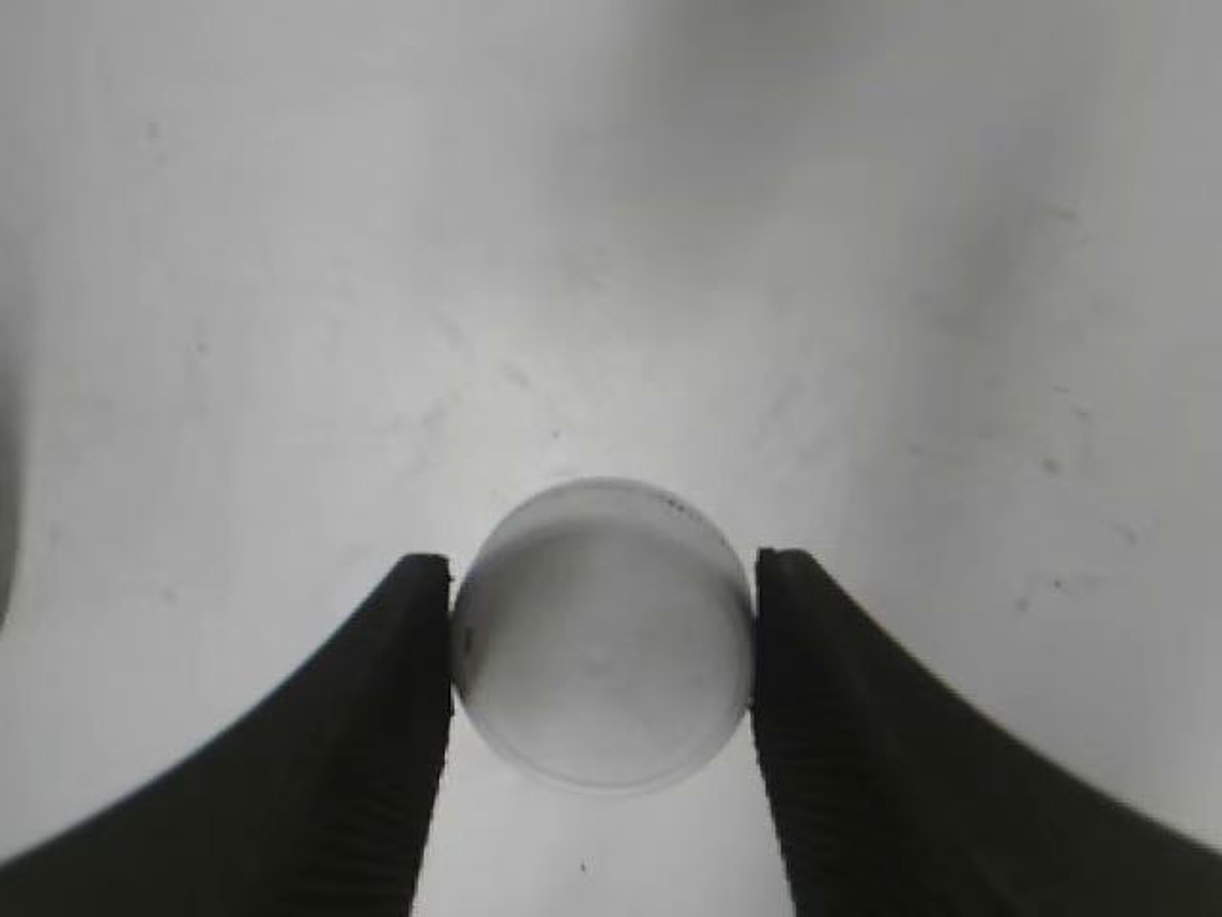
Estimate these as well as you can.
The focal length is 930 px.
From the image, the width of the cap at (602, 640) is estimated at 4 cm.
